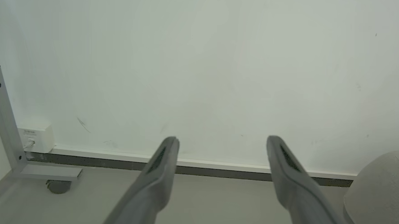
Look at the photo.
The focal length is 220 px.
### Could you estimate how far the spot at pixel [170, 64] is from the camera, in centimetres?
Seen from the camera, the spot at pixel [170, 64] lies at a depth of 67.0 cm.

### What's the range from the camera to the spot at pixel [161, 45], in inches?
The range from the camera to the spot at pixel [161, 45] is 25.5 in.

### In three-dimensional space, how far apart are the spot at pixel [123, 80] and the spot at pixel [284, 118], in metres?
Between the spot at pixel [123, 80] and the spot at pixel [284, 118], the distance is 0.540 m.

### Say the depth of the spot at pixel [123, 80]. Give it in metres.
Measured from the camera, the spot at pixel [123, 80] is 0.692 m away.

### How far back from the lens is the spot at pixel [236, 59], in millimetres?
The distance from the camera to the spot at pixel [236, 59] is 660 mm.

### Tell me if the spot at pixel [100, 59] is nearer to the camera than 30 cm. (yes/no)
No

